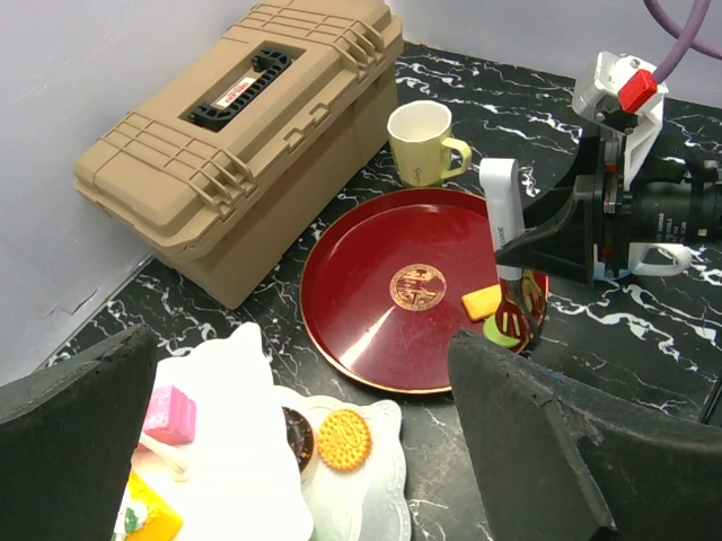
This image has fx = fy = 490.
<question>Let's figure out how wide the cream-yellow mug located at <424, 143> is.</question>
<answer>8 centimeters</answer>
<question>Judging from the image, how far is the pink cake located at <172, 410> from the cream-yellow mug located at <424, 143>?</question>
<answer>47 centimeters</answer>
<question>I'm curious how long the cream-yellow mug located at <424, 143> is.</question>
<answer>12 centimeters</answer>
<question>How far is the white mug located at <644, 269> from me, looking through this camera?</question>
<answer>55 centimeters</answer>
